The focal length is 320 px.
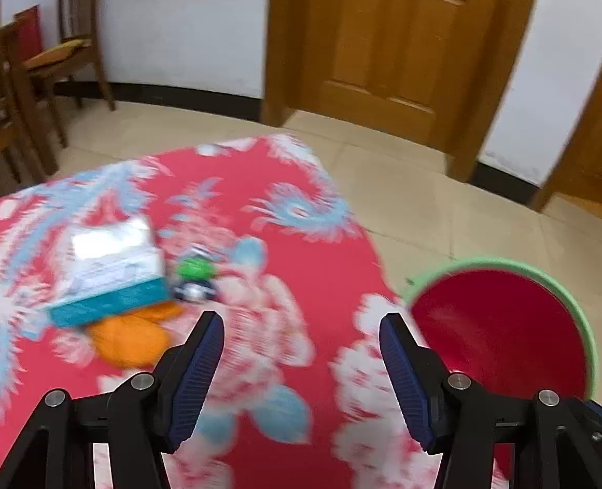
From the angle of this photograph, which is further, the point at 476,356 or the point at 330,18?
the point at 330,18

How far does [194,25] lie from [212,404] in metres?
1.534

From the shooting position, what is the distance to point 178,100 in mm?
1485

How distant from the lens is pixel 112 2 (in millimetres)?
1093

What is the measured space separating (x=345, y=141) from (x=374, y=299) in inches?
50.47

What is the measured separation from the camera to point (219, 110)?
1.470 metres

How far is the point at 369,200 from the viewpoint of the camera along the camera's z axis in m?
1.156

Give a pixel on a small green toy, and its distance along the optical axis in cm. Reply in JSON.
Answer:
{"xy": [195, 277], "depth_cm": 22.0}

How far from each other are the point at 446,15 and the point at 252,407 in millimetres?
1462

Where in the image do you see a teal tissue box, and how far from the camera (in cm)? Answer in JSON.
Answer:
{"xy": [110, 275], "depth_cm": 19.4}

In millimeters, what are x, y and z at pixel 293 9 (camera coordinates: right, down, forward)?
(-35, -966, 1060)

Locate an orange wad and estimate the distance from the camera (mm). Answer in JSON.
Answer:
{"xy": [130, 339], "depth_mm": 175}

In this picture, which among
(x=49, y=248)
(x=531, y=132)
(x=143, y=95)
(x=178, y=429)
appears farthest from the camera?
(x=143, y=95)

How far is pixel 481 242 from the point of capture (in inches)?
42.26

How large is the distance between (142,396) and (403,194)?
1239 mm

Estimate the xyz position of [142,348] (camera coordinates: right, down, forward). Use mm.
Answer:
(-99, 65, 176)

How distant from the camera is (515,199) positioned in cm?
124.5

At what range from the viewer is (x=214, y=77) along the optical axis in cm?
134.6

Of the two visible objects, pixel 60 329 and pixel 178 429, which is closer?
pixel 178 429

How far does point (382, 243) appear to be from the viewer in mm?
1028
